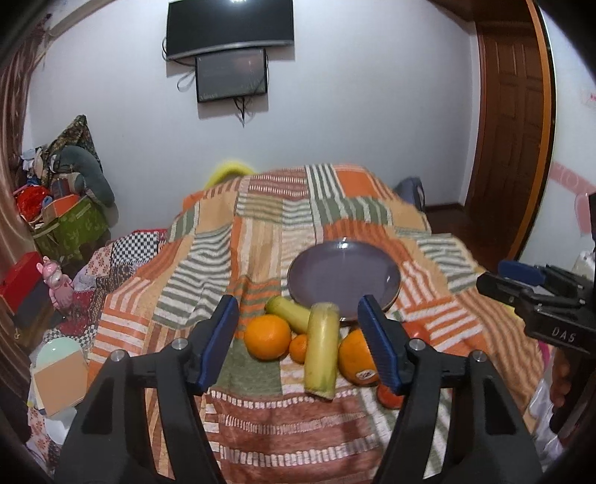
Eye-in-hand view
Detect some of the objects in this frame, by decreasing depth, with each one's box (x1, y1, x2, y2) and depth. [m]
small black monitor: [195, 48, 267, 102]; 0.954 m
gray round plate: [288, 238, 400, 321]; 0.401 m
green cylindrical vegetable: [265, 296, 310, 334]; 0.301 m
orange fruit: [244, 315, 291, 361]; 0.263 m
orange fruit: [289, 334, 307, 364]; 0.261 m
red tomato: [402, 321, 430, 344]; 0.243 m
green cylindrical vegetable: [304, 303, 340, 400]; 0.220 m
orange fruit: [338, 329, 379, 385]; 0.216 m
red tomato: [377, 383, 405, 410]; 0.189 m

